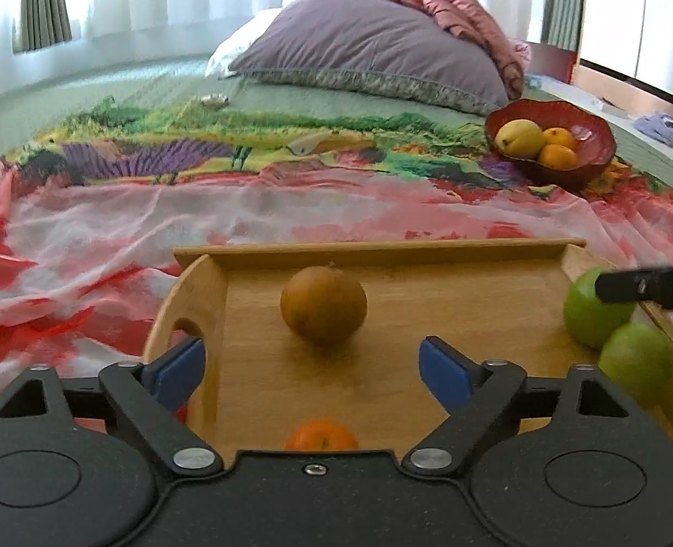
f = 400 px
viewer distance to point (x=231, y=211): 37 centimeters
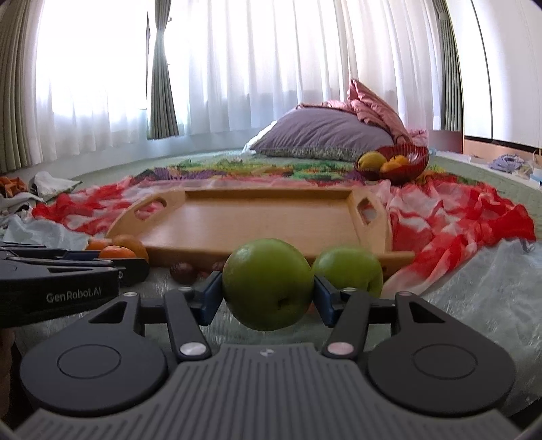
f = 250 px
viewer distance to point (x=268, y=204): 43 centimeters
